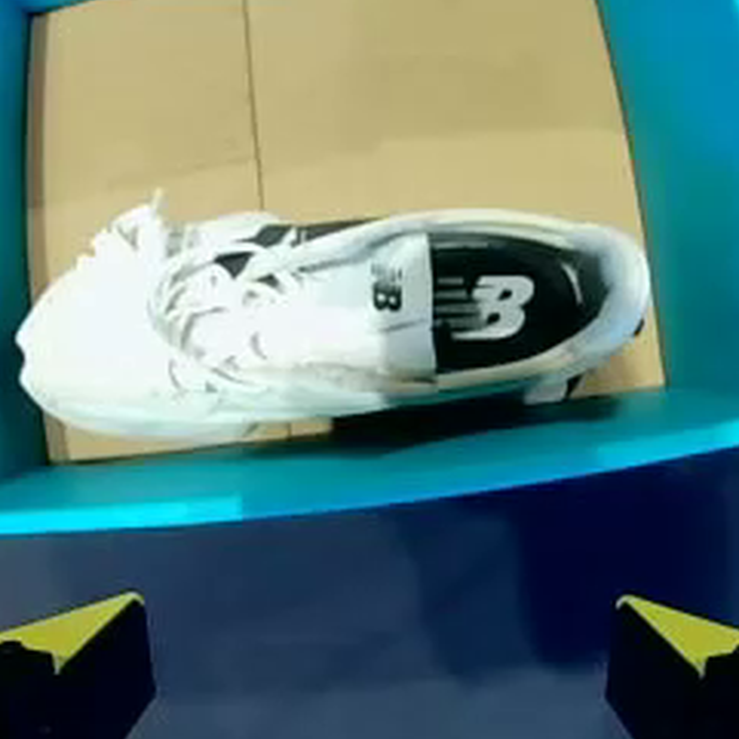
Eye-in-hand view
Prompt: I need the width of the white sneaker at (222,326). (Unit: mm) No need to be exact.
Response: 72

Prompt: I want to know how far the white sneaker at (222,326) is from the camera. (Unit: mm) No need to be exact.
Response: 251

